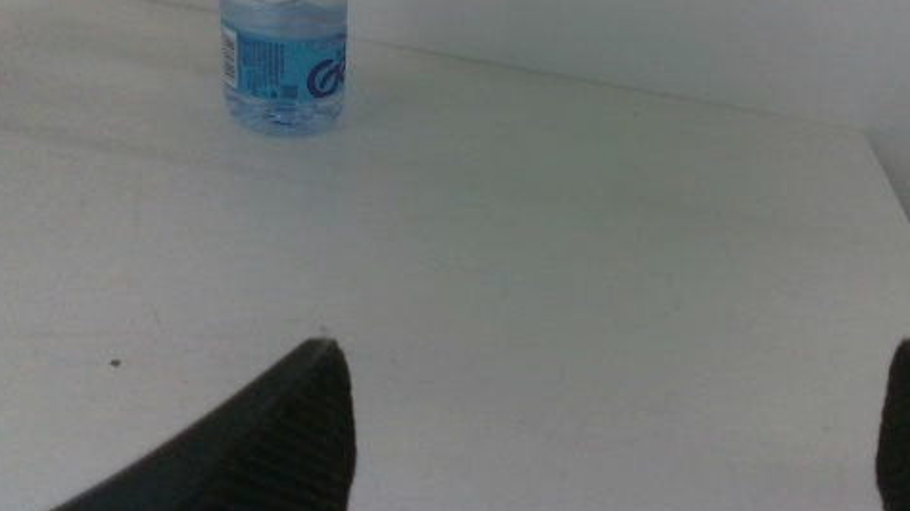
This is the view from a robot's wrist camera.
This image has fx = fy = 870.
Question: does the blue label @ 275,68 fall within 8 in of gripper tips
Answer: No.

